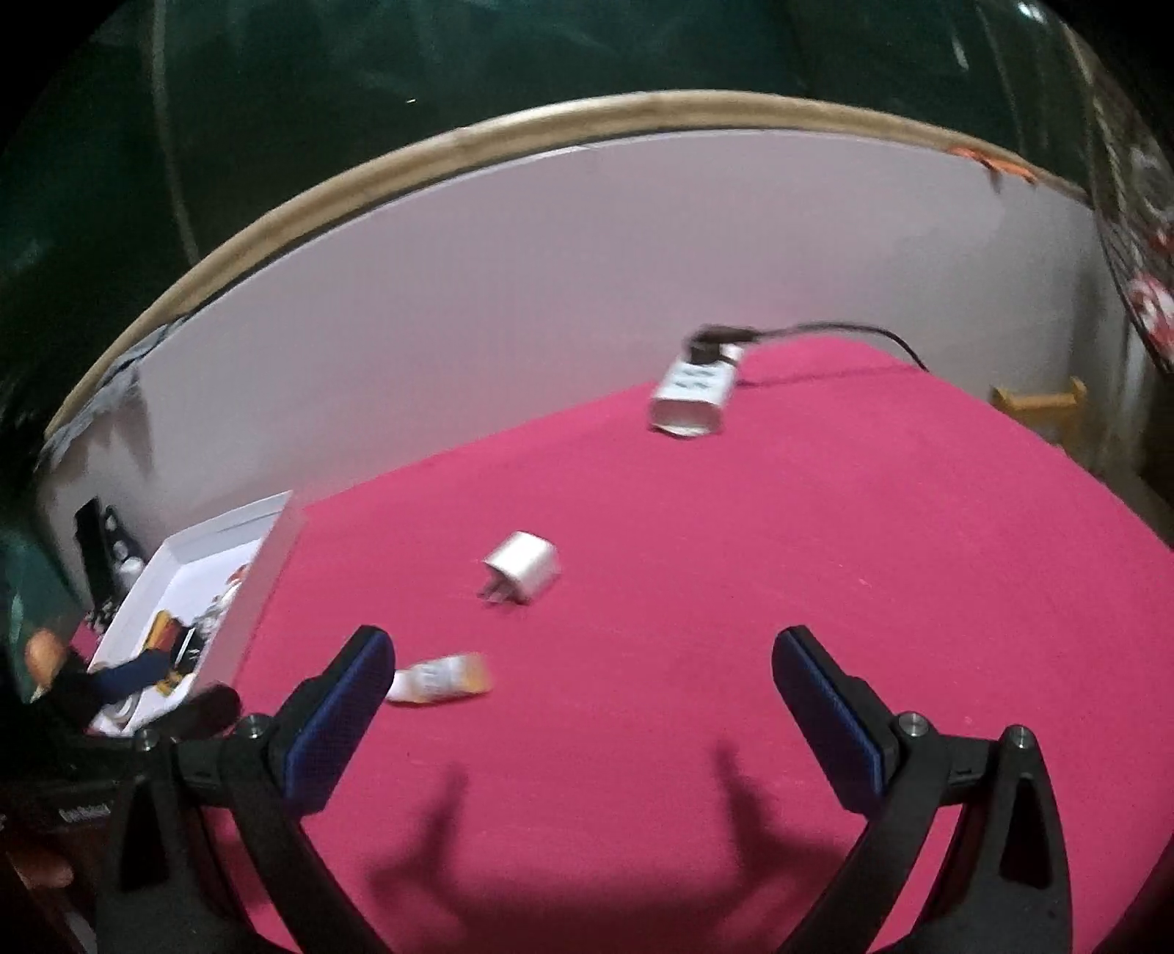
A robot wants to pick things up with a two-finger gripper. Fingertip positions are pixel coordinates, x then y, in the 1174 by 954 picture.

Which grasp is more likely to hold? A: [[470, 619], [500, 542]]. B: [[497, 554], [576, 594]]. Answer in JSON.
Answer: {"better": "B", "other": "slips"}

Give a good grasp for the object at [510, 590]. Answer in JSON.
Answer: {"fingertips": [[487, 611], [555, 544]]}

